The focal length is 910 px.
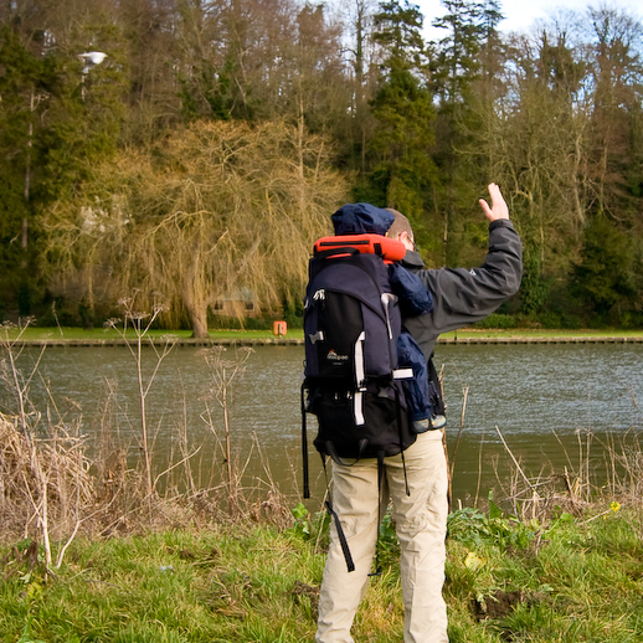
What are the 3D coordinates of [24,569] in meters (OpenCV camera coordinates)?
(-1.20, 1.00, 3.83)

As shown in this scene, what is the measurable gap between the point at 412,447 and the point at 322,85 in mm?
35172

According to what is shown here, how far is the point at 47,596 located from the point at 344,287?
1.77 metres

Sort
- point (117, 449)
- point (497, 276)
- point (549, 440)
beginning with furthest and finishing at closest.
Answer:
point (549, 440) > point (117, 449) > point (497, 276)

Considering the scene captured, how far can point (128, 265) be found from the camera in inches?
1019

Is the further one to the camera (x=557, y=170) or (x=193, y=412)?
(x=557, y=170)

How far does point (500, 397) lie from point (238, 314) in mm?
12959

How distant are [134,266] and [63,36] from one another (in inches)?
568

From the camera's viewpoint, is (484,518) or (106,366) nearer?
(484,518)

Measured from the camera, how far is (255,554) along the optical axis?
4185 millimetres

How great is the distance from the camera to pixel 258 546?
435 cm

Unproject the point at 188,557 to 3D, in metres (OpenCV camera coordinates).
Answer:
(-0.62, 1.10, 4.32)

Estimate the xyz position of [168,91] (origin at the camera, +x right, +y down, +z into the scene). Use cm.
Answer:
(-623, -939, 3715)

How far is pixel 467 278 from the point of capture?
9.71 feet

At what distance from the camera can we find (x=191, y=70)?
37293 mm

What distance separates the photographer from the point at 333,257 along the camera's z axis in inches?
111

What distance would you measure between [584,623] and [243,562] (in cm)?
153

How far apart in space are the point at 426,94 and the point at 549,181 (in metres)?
5.86

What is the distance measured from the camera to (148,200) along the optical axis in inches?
1034

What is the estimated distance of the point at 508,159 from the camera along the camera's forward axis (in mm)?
33260

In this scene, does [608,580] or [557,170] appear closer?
[608,580]

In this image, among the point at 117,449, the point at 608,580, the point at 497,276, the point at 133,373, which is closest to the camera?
the point at 497,276

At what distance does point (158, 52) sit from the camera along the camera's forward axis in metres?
39.0
